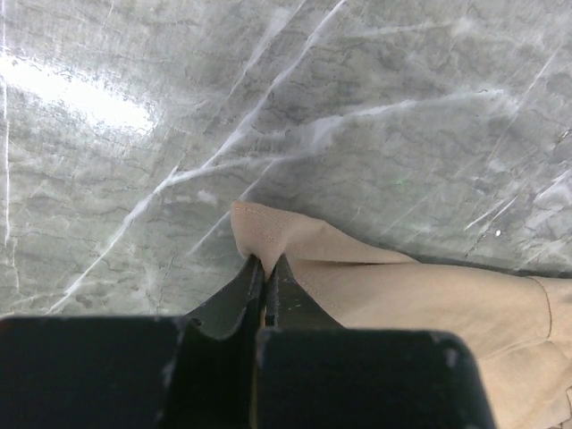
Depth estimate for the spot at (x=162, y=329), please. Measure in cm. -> roughly 3.4 centimeters
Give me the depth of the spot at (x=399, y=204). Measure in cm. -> roughly 16.9 centimeters
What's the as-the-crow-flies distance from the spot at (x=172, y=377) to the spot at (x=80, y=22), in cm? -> roughly 12.2 centimeters
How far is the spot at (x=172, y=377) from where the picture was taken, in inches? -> roughly 1.4 inches
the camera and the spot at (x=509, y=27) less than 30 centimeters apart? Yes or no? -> yes
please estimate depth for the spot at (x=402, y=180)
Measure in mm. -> roughly 163 millimeters
